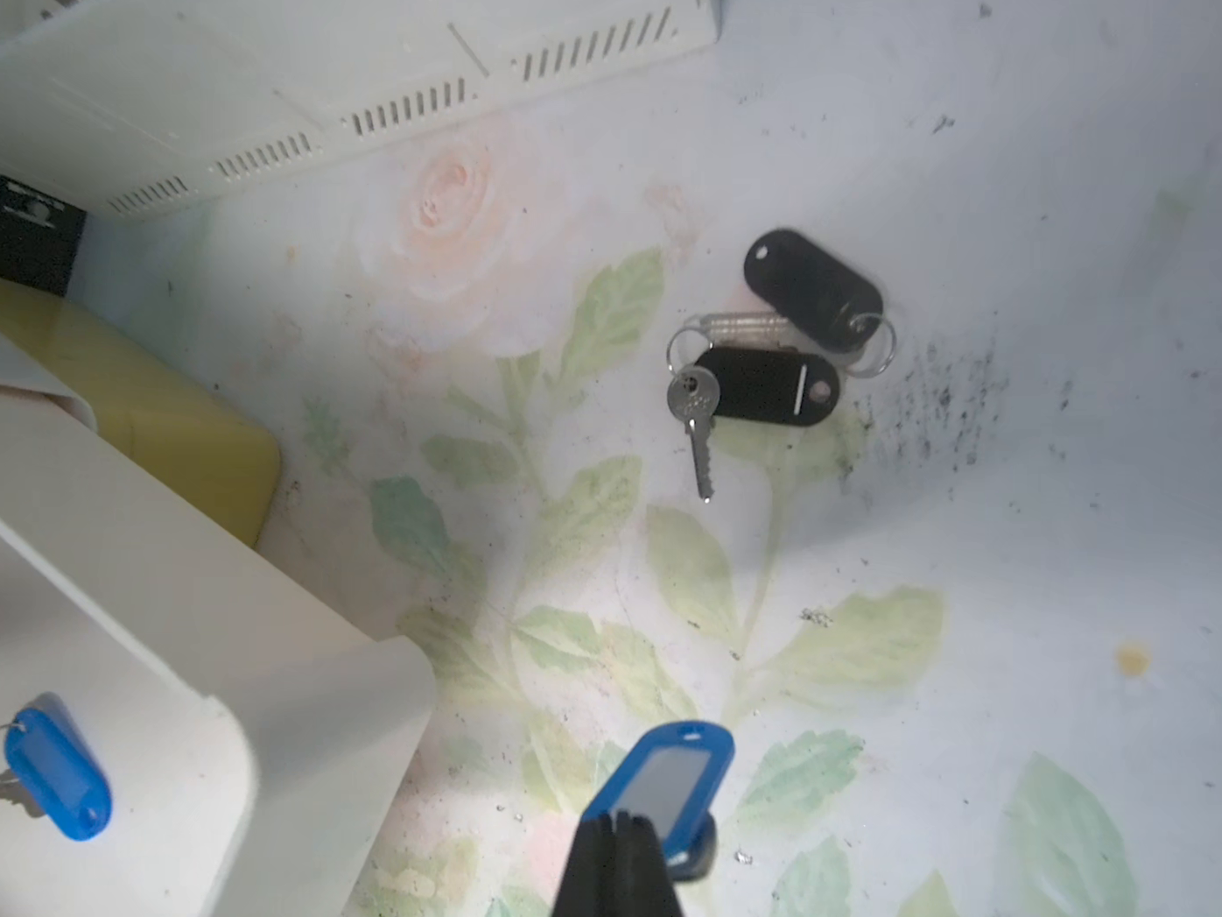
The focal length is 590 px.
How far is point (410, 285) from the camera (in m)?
0.252
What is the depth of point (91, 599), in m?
0.122
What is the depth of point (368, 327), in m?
0.259
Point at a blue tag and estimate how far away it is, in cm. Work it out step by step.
Location: (59, 771)
Edge pixels: (20, 710), (96, 838)
Apparent span = √((96 − 20)² + (838 − 710)²) = 149 px
Real span ≈ 4.9 cm
Depth = focal length × real span / apparent span = 590 × 4.9 / 149 = 19.4 cm
